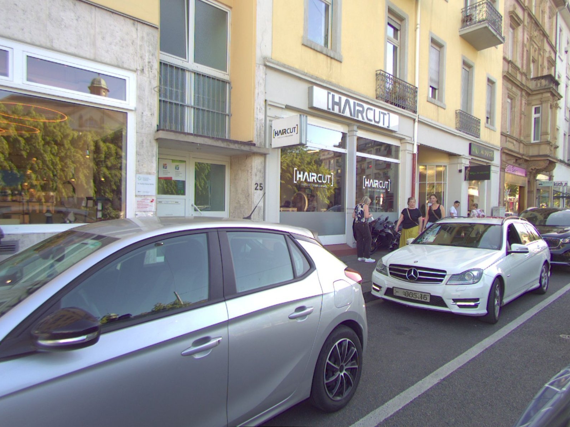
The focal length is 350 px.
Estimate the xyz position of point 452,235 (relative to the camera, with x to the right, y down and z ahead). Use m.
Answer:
(3.32, 0.42, 7.14)

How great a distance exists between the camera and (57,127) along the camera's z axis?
10.9 meters

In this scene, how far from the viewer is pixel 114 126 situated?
7.03 meters

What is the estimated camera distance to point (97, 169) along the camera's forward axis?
25.8 ft

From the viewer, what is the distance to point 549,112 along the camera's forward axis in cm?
2102

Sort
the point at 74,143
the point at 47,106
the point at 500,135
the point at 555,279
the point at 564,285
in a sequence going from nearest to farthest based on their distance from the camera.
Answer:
the point at 47,106, the point at 564,285, the point at 555,279, the point at 74,143, the point at 500,135

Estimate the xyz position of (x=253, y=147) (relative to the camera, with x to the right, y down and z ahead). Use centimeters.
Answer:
(-67, -134, 740)

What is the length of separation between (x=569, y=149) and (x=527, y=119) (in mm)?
12374

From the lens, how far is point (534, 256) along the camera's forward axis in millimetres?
6188

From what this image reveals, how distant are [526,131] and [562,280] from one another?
1693 centimetres

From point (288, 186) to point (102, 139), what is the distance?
8.98 meters

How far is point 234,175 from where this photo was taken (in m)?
8.15

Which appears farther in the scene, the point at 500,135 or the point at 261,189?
the point at 500,135

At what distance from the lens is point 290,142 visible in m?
7.50

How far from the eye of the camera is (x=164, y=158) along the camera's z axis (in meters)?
7.18

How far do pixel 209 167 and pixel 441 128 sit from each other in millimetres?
9453

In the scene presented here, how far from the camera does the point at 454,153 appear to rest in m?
15.6

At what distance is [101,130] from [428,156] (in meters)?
13.0

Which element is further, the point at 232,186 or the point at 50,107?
the point at 232,186

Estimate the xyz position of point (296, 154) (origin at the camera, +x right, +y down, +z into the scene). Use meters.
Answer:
(0.50, -2.55, 15.76)

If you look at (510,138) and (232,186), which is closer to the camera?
(232,186)

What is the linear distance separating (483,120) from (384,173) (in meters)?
6.04

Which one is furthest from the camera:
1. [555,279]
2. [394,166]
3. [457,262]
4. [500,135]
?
[500,135]
